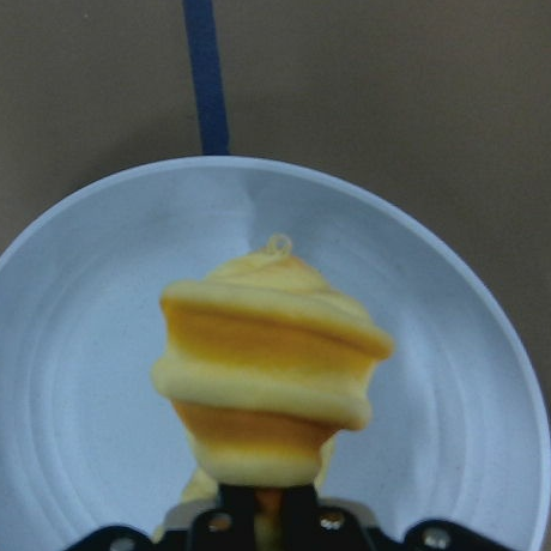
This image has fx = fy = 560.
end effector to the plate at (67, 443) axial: 2.4 inches
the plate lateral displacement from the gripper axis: 2.8 inches left
